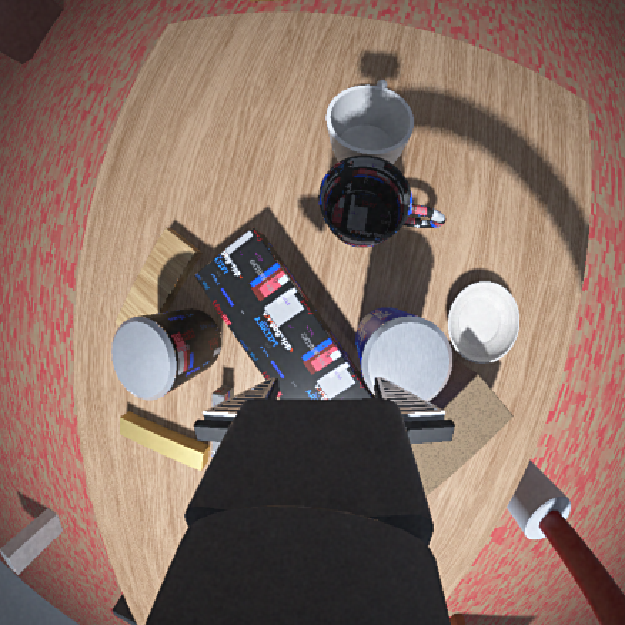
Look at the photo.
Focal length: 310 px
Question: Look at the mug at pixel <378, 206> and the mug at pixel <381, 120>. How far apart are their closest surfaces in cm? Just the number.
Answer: 0.4

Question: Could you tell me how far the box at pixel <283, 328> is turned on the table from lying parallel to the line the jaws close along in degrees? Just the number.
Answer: 56

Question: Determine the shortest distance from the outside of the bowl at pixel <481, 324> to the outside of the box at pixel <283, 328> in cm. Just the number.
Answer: 9.8

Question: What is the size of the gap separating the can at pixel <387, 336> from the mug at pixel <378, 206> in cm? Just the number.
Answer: 5.9

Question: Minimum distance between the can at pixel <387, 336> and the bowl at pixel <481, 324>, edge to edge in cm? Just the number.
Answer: 3.0

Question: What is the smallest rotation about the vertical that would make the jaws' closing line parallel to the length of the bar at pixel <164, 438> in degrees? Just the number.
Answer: 17

